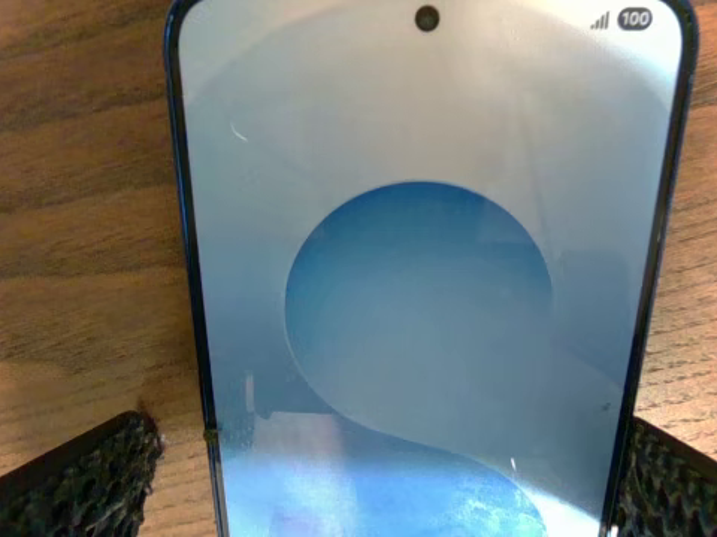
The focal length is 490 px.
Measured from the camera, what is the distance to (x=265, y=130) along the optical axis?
3.04 inches

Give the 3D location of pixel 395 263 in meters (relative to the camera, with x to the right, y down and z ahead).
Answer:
(0.006, -0.001, 0.083)

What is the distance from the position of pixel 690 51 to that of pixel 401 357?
0.222 feet

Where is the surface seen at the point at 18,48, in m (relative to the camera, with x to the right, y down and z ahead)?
(-0.054, -0.035, 0.079)

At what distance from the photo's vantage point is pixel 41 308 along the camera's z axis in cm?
9.2

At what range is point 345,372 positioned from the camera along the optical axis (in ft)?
0.292

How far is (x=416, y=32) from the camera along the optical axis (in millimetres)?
71

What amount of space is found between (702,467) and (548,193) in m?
0.047

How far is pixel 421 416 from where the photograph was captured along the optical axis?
0.091m

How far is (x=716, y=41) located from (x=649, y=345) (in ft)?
0.170

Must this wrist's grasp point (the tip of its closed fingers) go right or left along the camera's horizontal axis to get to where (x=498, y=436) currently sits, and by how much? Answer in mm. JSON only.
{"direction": "right", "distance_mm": 23}

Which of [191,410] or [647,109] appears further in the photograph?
[191,410]

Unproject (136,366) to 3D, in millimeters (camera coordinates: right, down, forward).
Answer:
(-42, 19, 94)

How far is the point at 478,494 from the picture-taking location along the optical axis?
0.095 metres

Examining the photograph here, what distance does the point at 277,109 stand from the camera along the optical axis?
76 millimetres

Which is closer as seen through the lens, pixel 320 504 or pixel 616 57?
pixel 616 57

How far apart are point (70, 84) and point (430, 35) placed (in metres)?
0.058

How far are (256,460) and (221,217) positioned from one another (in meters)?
0.048

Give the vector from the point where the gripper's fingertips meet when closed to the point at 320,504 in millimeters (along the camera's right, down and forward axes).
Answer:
(-12, 14, 2)

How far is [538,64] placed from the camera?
7.1 cm

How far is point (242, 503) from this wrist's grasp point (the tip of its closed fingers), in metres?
0.030

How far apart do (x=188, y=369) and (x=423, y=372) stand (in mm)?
45

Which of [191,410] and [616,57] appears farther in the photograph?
[191,410]

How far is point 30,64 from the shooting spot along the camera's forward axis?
0.262 ft
